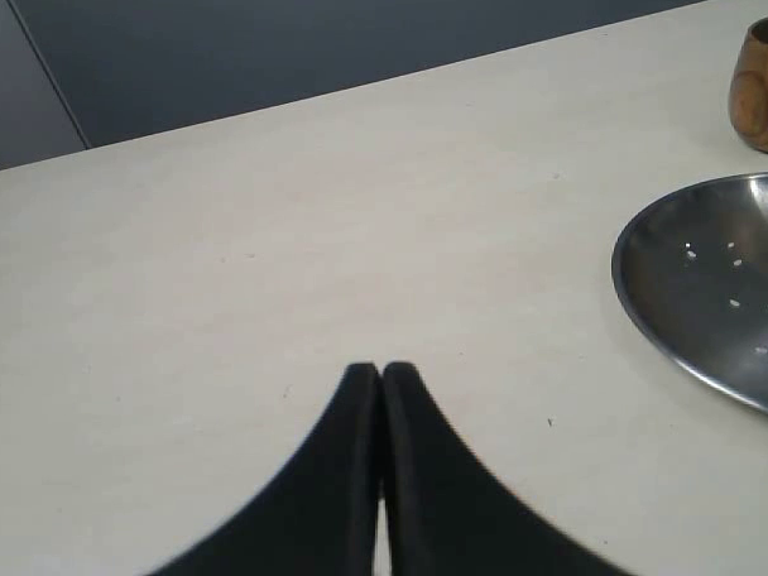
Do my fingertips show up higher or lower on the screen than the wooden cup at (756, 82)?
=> Lower
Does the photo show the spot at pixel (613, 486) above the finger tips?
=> No
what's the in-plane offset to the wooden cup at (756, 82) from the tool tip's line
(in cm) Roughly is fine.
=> Right: 24 centimeters, then up: 3 centimeters
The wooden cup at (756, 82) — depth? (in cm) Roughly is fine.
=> 40 centimeters
